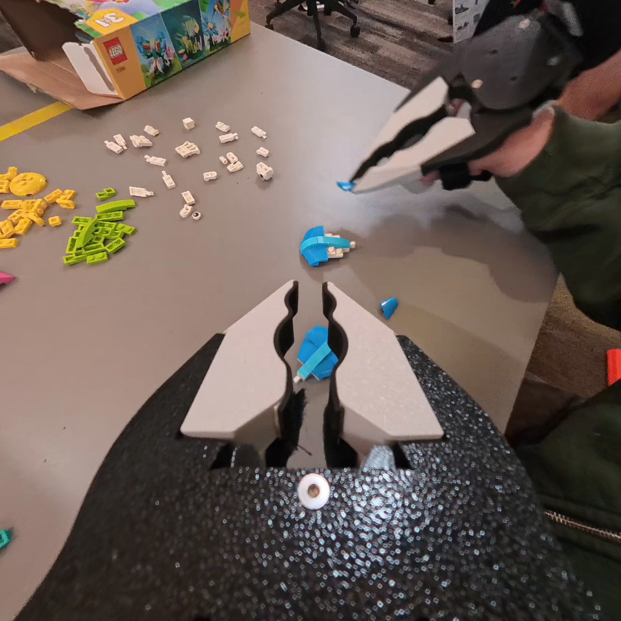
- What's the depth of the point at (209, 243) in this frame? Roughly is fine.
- 10 in
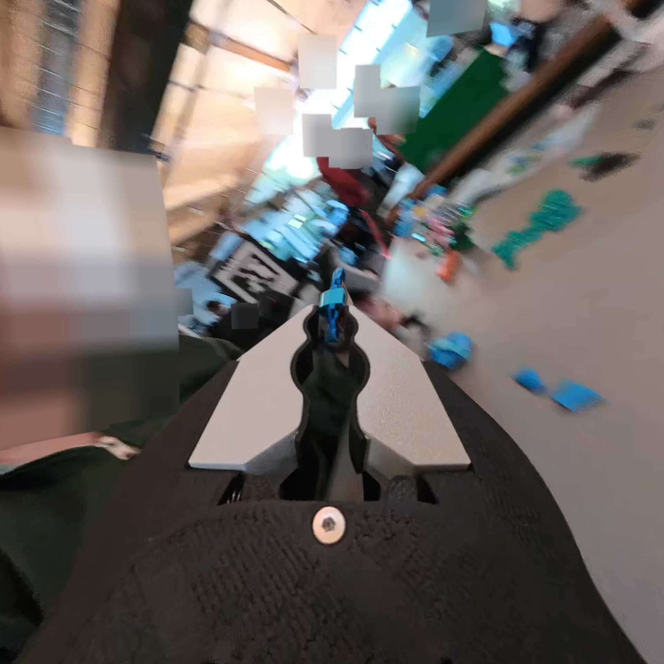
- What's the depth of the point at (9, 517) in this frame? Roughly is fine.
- 8 in
